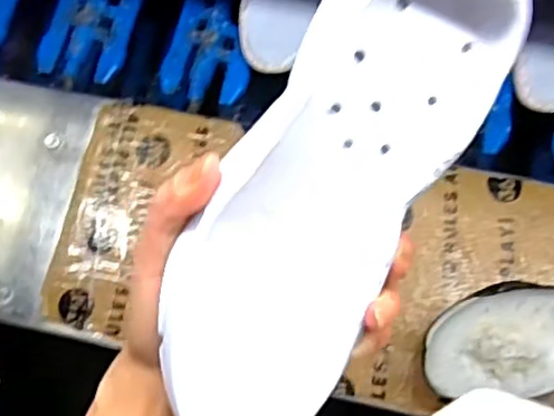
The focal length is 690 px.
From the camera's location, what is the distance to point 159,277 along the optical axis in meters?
0.294

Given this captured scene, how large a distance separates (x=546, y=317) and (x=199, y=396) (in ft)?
1.310

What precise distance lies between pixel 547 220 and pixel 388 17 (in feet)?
1.390

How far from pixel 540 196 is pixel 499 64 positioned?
401 mm

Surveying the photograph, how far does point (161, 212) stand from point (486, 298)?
39.0 cm

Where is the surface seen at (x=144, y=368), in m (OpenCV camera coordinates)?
(-0.057, 0.070, 0.310)

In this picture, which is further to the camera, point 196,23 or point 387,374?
point 196,23

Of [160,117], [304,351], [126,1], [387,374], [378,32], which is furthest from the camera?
[126,1]

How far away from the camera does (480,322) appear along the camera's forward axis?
58.9 centimetres

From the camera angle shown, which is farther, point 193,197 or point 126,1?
point 126,1

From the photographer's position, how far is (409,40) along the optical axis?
0.885 ft

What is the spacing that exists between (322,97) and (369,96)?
0.062ft

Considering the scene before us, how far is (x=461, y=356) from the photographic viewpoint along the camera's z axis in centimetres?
58.2

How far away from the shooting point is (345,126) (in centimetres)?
28.0

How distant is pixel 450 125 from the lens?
0.274 meters

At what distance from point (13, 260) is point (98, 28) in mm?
266

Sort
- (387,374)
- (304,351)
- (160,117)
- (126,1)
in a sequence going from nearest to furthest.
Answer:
(304,351) → (387,374) → (160,117) → (126,1)

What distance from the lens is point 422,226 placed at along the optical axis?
63.5 centimetres

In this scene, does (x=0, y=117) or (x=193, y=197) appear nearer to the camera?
(x=193, y=197)

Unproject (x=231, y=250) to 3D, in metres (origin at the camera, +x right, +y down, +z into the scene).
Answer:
(-0.018, 0.017, 0.290)

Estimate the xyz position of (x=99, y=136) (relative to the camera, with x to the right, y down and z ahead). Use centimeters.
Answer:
(-16.9, -6.9, 68.2)

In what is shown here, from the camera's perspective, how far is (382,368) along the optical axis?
609 millimetres

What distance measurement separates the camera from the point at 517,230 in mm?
628
